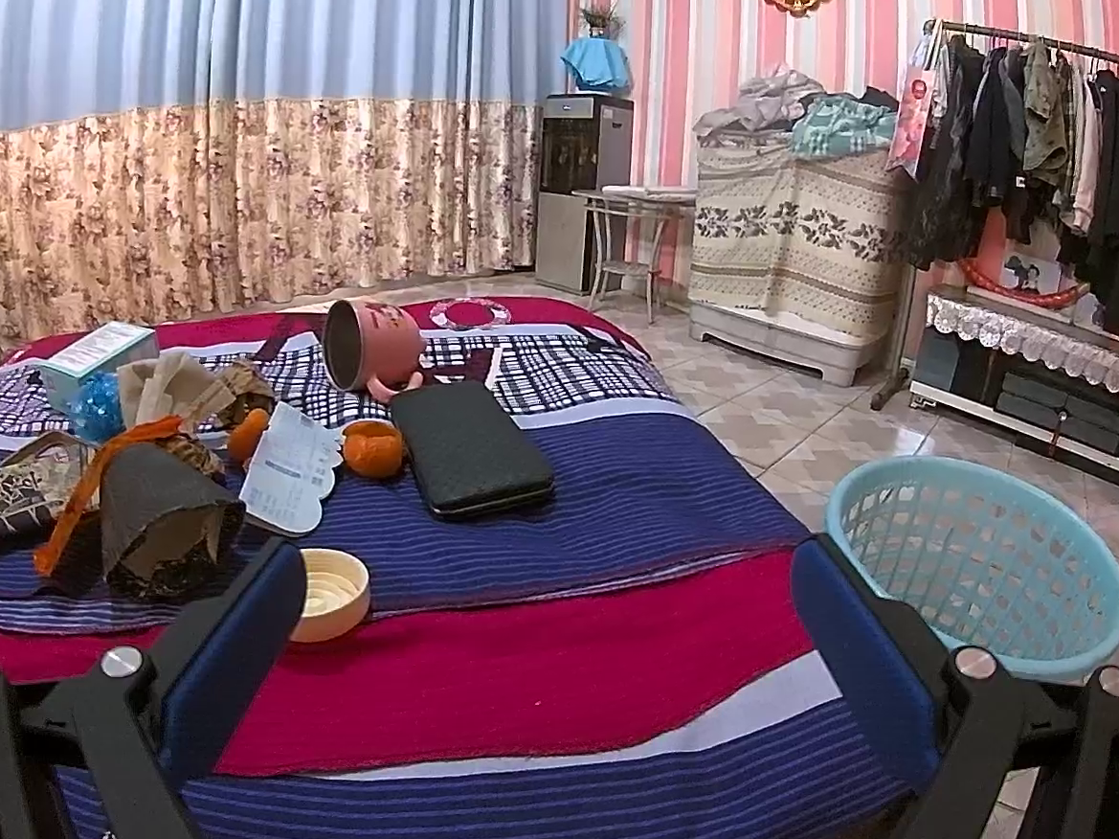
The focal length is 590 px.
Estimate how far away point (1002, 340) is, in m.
1.504
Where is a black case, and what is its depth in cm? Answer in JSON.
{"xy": [468, 451], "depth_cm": 38.3}
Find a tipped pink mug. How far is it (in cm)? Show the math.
Pixel: (372, 345)
Edge pixels: (364, 394), (387, 304)
Size in pixels = sqrt((387 - 364)^2 + (394 - 304)^2) = 93 px
Physical size: about 7.8 cm
Distance from the camera = focal length * physical size / size in pixels = 590 * 7.8 / 93 = 49.5 cm
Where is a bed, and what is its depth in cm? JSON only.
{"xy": [544, 694], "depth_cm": 22.1}
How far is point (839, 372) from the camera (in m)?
1.940
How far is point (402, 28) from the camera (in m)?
2.433
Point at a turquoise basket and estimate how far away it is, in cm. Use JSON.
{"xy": [978, 559], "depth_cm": 39.3}
